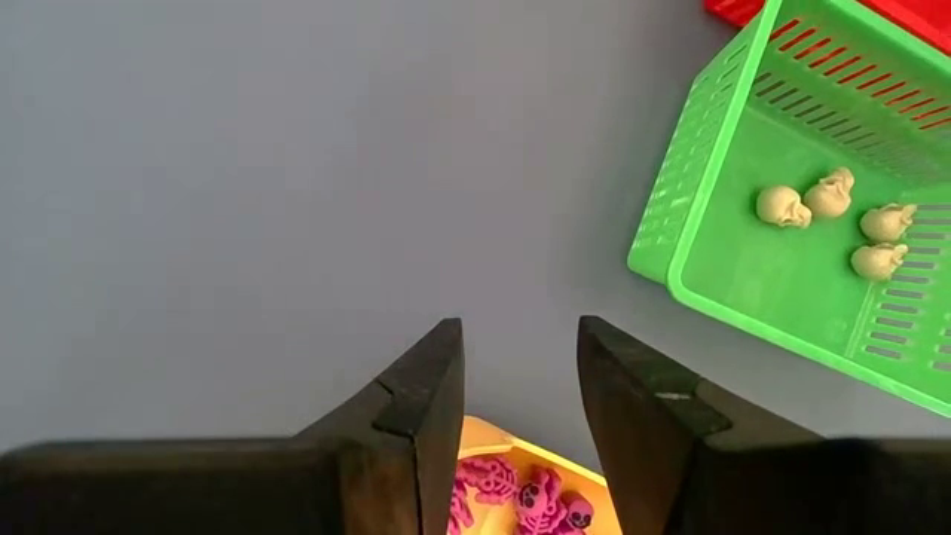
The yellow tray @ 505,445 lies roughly 5.5 cm from the fingertips.
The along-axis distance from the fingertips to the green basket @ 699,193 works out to 5.2 cm.
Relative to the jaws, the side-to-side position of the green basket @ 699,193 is 6.0 cm right.
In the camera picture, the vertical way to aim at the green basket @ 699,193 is up.
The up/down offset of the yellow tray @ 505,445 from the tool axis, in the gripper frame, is 4.9 cm down.
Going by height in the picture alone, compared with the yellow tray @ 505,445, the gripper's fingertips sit higher.
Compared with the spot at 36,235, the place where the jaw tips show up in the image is lower.
